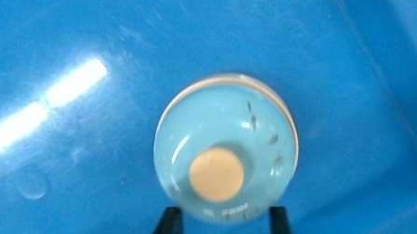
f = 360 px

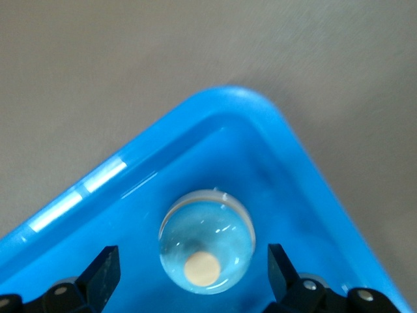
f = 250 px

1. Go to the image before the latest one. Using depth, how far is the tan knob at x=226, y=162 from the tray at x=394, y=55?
3.2in
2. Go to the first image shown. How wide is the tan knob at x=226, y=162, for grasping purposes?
0.8in
